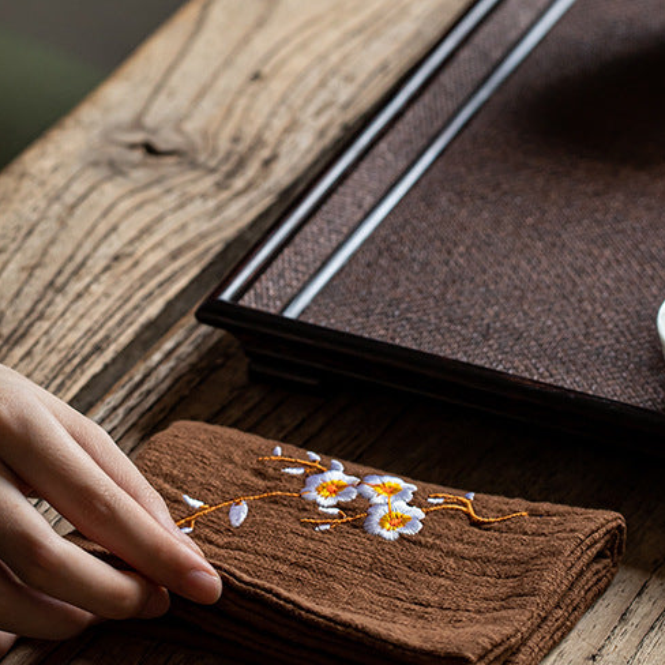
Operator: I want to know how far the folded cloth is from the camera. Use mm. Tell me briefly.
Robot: It's 655 millimeters away.
